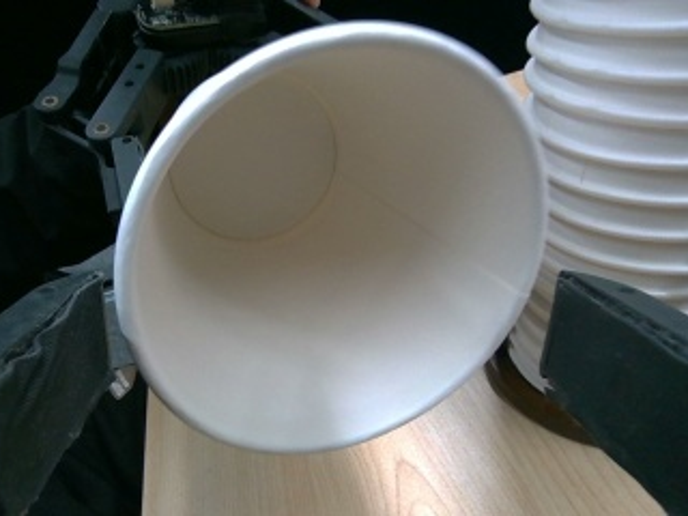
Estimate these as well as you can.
Q1. Where along the depth axis is the white paper cup at <308, 332>, counting from the camera? A rough figure will do.
A1. 0.13 m

Q2. Does the white paper cup at <308, 332> measure wider than 0.04 m across?
A2. yes

